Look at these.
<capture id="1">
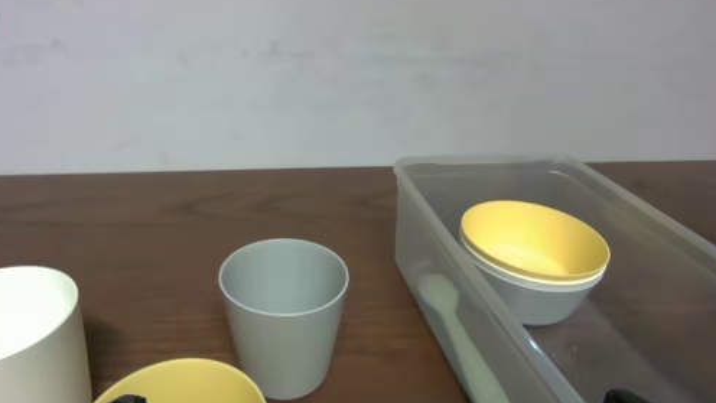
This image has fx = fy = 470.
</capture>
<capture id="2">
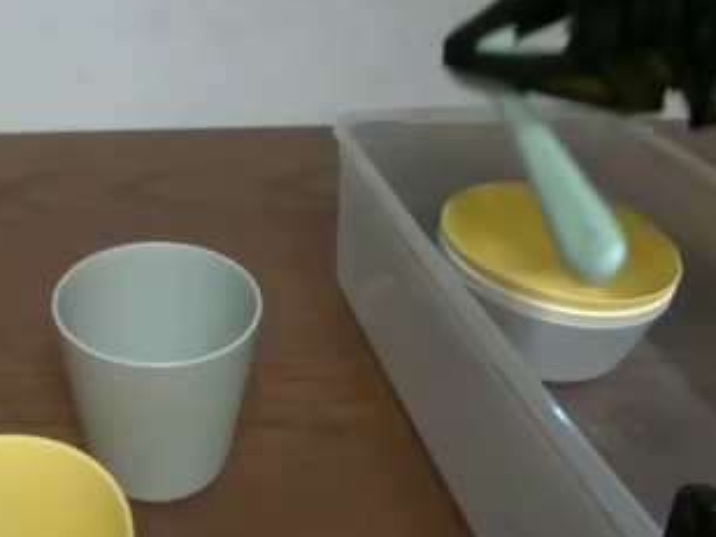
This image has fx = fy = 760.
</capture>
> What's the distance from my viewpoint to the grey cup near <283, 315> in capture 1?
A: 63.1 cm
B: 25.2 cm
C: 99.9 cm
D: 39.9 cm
B
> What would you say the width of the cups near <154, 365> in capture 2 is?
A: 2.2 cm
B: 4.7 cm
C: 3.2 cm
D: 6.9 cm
D
